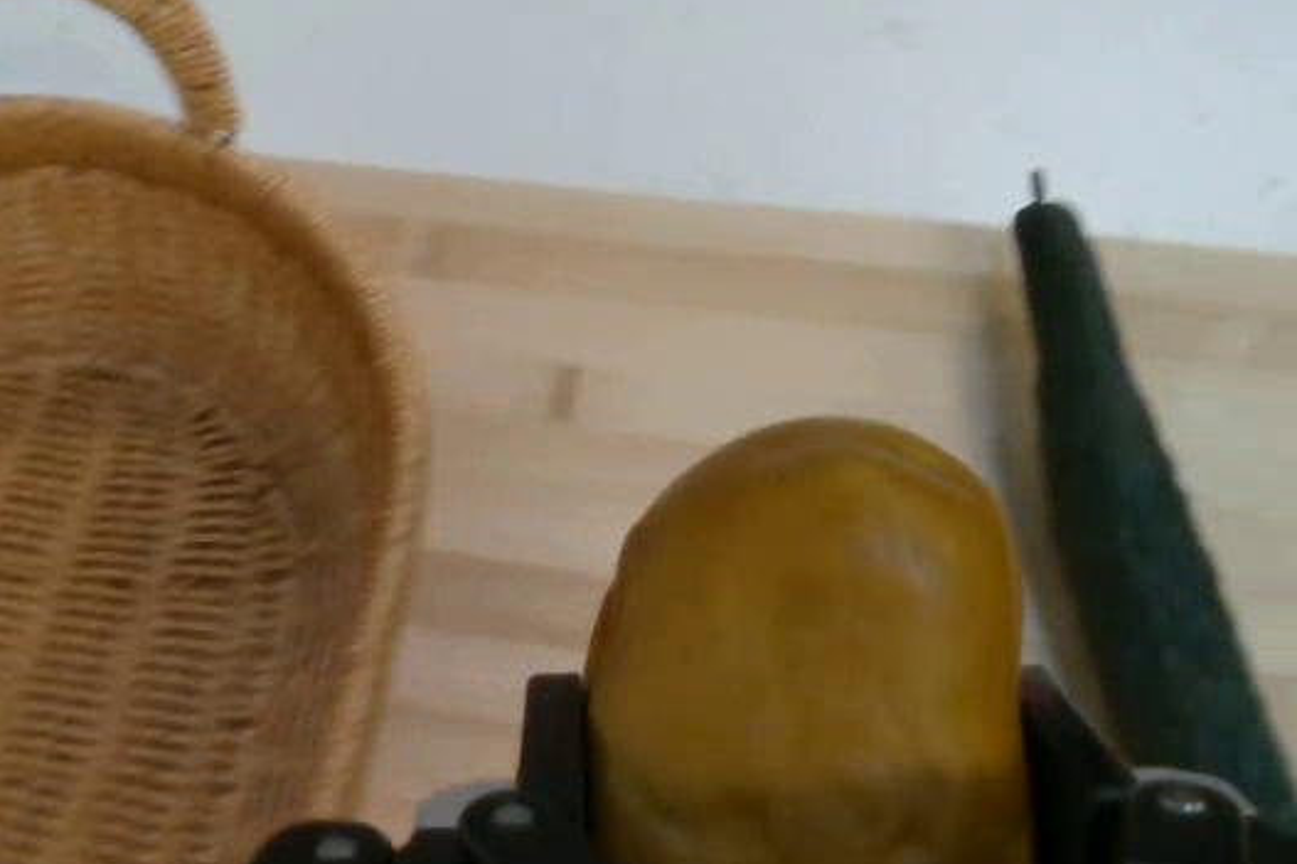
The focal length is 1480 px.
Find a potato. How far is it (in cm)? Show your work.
Position in the image: (808, 683)
Opposite edges: (588, 710), (1018, 692)
Apparent span = sqrt((1018 - 588)**2 + (710 - 692)**2) = 430 px
Physical span ~ 4.7 cm
Depth = focal length * physical span / apparent span = 1480 * 4.7 / 430 = 16.2 cm
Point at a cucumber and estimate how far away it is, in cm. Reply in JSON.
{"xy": [1138, 537], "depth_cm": 37.4}
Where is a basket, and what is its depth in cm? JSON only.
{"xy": [43, 636], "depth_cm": 42.5}
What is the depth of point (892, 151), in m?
0.487
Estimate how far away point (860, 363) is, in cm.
44.7
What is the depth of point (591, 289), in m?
0.471
